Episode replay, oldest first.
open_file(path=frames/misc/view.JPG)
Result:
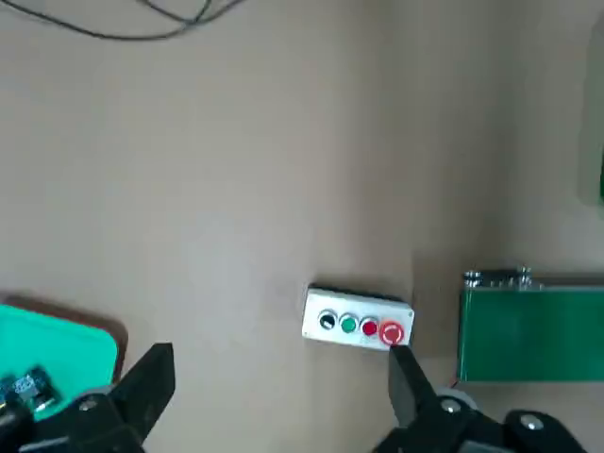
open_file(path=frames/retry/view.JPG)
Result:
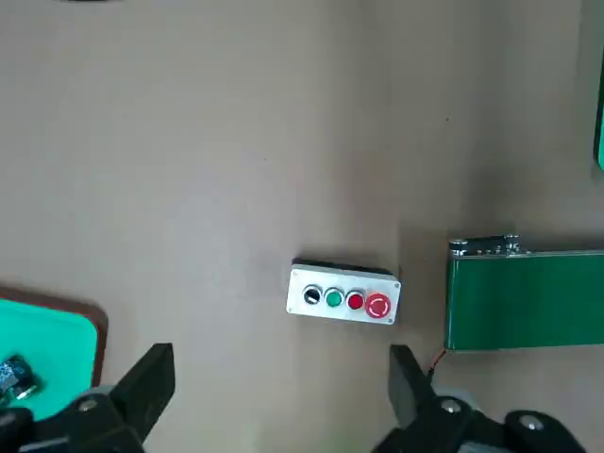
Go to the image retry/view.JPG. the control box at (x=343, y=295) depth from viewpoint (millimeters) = 556
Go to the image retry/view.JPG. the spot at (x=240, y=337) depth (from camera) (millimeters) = 642
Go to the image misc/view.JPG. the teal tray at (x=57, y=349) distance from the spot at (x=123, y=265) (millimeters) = 194
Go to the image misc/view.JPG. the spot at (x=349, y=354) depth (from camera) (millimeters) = 653
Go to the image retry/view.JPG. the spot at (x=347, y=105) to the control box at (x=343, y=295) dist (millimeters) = 298
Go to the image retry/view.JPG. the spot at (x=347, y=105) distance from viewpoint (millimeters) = 578
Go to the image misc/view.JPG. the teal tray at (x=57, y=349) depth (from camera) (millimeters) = 645
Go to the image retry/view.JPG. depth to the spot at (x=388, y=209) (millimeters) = 609
